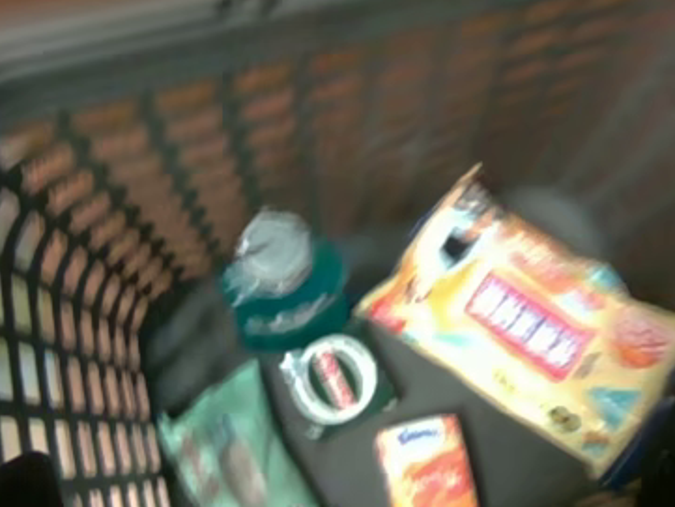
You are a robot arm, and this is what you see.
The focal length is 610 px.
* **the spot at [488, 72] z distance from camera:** 33.6 centimetres
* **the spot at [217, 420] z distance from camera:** 40.9 centimetres
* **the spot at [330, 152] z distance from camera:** 36.0 centimetres
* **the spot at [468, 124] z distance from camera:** 37.8 centimetres
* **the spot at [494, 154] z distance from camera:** 42.3 centimetres
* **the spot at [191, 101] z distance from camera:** 28.6 centimetres
